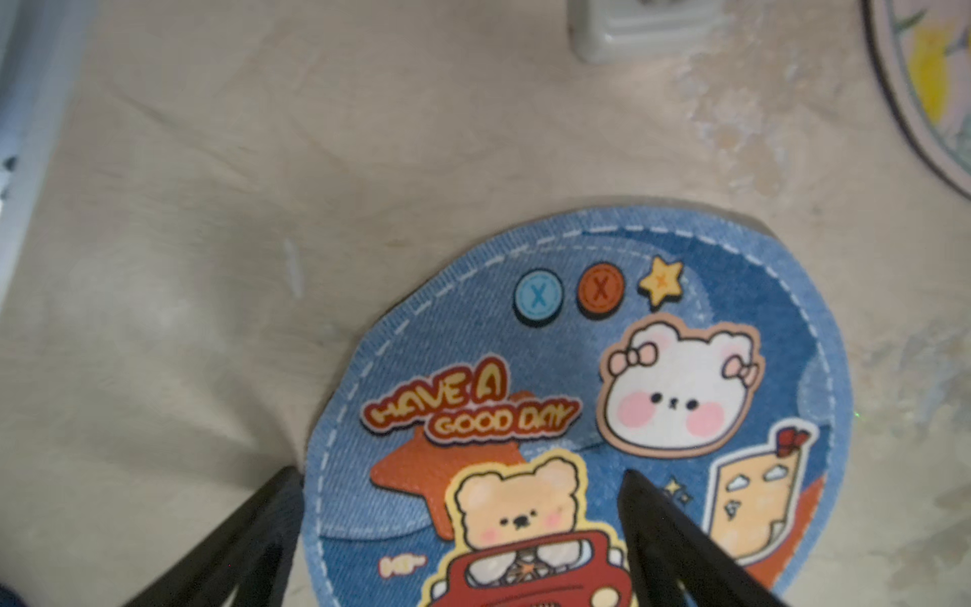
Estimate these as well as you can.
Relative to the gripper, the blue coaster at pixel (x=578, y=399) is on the right.
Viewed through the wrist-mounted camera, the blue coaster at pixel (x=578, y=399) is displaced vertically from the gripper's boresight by 24 mm up.
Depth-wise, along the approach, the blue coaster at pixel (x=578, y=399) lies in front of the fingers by 7 mm.
